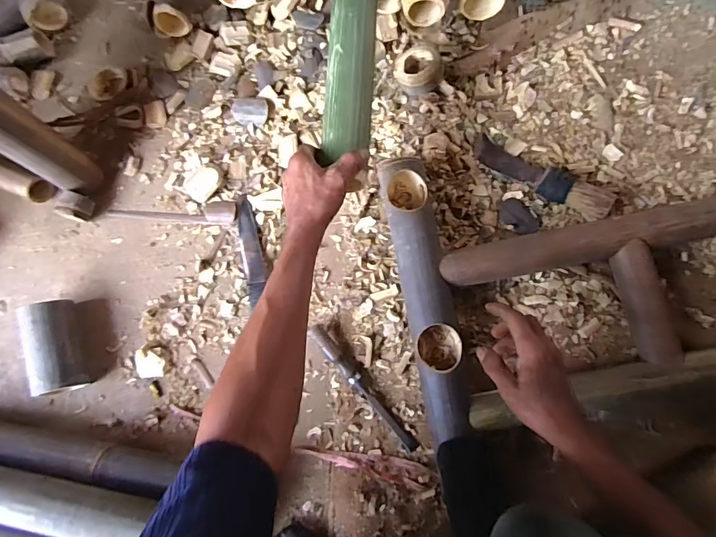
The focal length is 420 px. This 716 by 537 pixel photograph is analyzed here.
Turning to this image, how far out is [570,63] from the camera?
0.717 metres

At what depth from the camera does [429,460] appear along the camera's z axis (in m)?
0.640

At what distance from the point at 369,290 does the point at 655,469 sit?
0.475 metres

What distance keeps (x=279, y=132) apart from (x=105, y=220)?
345 mm

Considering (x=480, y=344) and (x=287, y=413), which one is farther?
(x=480, y=344)

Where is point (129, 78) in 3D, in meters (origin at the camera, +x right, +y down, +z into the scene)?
(-0.415, -0.343, 0.762)

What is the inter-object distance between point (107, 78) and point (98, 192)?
0.225 m

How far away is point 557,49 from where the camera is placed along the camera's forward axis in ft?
2.368

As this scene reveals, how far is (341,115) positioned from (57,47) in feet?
2.076

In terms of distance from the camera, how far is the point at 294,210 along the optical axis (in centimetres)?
49.2

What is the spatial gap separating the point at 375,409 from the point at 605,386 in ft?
1.075

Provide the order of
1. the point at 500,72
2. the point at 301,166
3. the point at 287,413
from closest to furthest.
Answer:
the point at 287,413 → the point at 301,166 → the point at 500,72

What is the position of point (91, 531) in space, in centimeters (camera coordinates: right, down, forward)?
(-33.5, 33.0, 52.8)

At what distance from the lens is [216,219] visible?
2.377 ft

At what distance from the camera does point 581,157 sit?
69.4 cm

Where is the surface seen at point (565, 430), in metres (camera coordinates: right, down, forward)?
(0.212, 0.166, 0.434)

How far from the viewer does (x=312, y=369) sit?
0.680 metres

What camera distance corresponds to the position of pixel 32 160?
0.641 m

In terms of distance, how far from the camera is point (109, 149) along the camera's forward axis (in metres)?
0.782

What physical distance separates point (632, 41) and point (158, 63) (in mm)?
834

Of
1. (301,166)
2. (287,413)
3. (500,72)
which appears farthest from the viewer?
(500,72)

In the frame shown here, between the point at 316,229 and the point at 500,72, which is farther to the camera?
the point at 500,72
